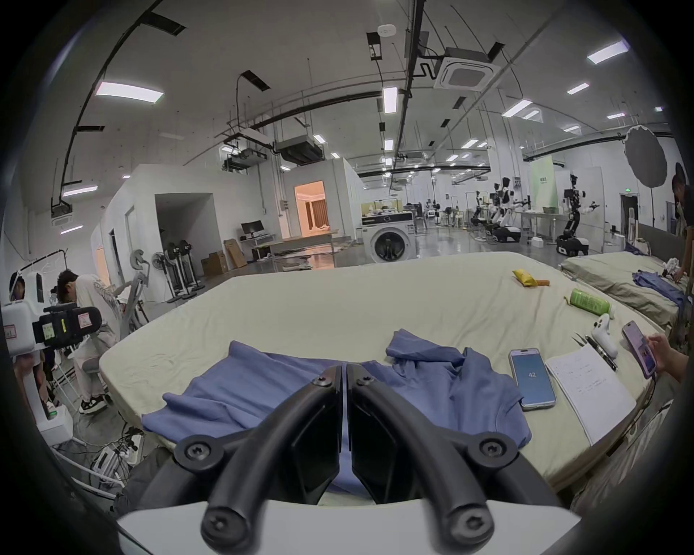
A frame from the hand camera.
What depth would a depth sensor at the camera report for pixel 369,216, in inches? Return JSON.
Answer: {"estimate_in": 88.9}
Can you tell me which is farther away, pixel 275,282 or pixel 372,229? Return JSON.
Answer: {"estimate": "pixel 372,229"}
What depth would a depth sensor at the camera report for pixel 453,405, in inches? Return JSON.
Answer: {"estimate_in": 10.0}
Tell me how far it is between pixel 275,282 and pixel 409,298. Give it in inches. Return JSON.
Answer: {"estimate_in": 30.3}
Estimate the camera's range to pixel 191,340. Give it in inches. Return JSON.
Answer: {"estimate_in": 22.1}
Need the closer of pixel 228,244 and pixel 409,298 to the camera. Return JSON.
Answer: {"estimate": "pixel 409,298"}
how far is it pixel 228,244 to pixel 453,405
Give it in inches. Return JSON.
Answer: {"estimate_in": 247.3}
